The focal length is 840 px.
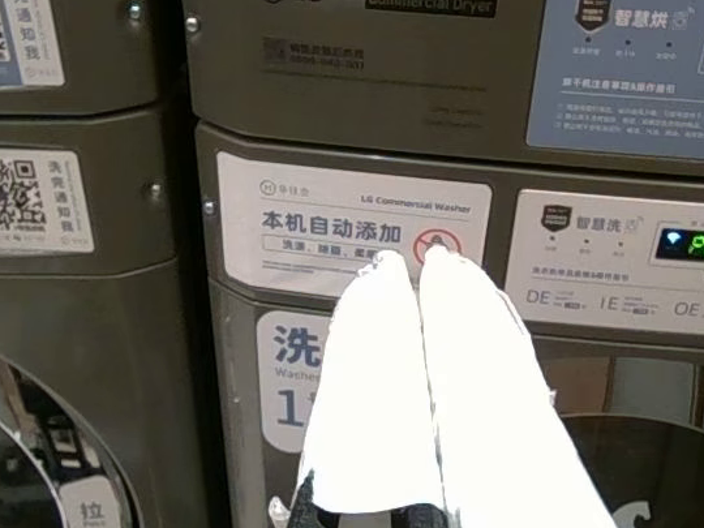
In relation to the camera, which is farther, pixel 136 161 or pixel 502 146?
pixel 136 161

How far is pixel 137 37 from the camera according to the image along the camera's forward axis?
605mm

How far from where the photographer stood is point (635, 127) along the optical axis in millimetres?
537

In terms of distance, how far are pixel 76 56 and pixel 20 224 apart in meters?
0.152

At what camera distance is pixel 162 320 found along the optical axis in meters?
0.739

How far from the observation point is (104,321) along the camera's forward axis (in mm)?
722

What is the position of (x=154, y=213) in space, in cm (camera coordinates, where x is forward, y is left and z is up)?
(68.4, 15.8, 4.0)

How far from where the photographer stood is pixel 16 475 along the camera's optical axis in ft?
2.747

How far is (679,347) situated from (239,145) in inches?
13.90

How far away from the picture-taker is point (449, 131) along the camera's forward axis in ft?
1.833

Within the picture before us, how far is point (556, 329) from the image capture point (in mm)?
630

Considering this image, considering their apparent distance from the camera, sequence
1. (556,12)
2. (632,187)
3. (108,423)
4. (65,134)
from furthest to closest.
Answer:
(108,423) > (65,134) > (632,187) > (556,12)

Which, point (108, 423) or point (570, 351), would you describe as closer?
point (570, 351)

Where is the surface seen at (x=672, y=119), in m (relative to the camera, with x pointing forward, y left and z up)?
(0.531, -0.198, 0.089)

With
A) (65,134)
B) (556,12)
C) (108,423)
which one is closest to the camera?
(556,12)

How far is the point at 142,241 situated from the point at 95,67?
150 millimetres

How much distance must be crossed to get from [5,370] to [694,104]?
59.8 centimetres

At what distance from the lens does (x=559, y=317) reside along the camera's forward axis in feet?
2.048

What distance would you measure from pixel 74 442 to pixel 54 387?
70 mm

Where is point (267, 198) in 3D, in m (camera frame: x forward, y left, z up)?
(0.615, 0.061, 0.047)

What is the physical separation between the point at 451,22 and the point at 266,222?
0.651ft

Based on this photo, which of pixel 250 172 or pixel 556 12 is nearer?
pixel 556 12

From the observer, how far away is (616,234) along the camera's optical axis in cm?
58.1
